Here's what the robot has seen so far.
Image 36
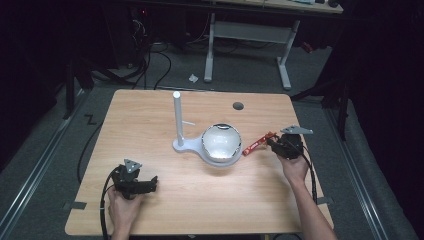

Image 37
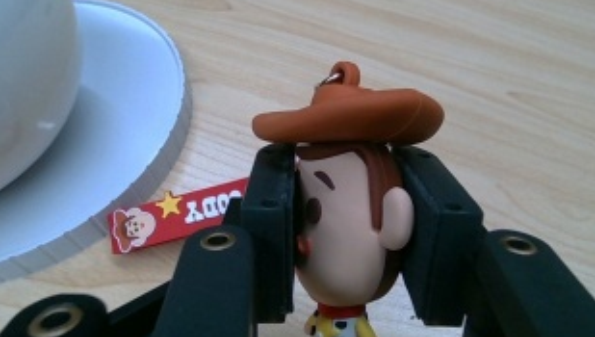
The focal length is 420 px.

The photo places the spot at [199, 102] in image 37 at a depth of 22cm.
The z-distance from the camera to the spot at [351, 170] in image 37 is 9cm.
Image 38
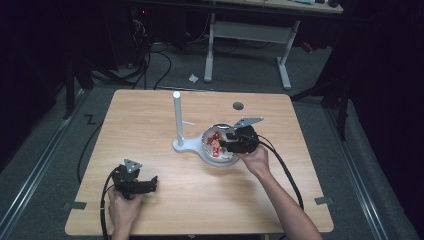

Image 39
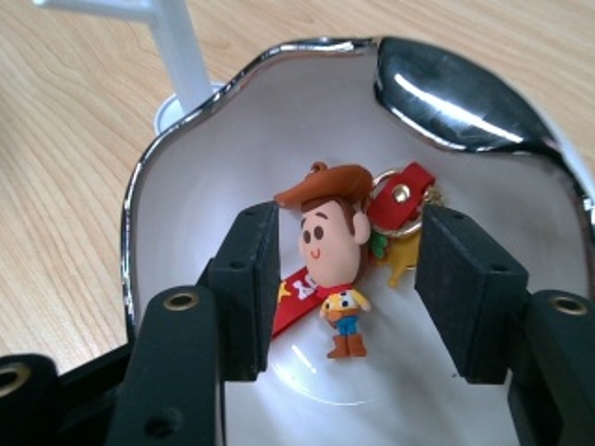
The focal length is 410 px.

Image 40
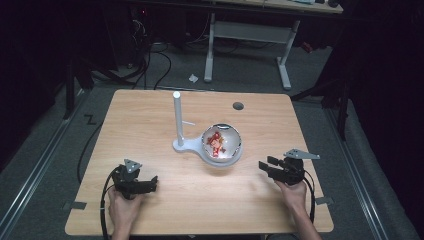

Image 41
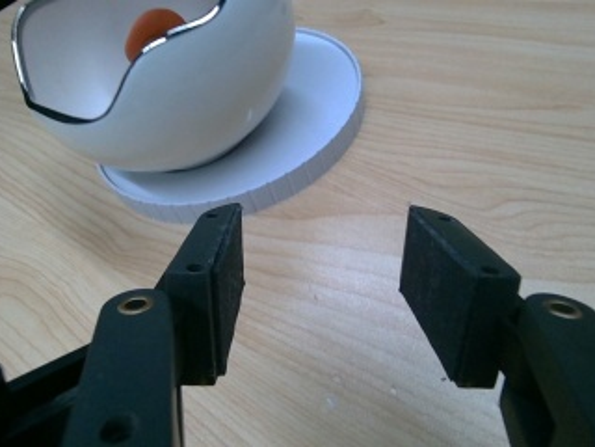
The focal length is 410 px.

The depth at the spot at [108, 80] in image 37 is 21cm.
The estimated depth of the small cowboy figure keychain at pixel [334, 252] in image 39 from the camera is 15cm.
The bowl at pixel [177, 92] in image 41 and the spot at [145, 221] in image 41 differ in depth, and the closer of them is the bowl at pixel [177, 92] in image 41.
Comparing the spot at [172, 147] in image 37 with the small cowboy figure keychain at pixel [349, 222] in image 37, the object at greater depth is the spot at [172, 147] in image 37.
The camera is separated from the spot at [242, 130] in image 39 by 15cm.
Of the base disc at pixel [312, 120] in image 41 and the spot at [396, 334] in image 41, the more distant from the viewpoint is the base disc at pixel [312, 120] in image 41.
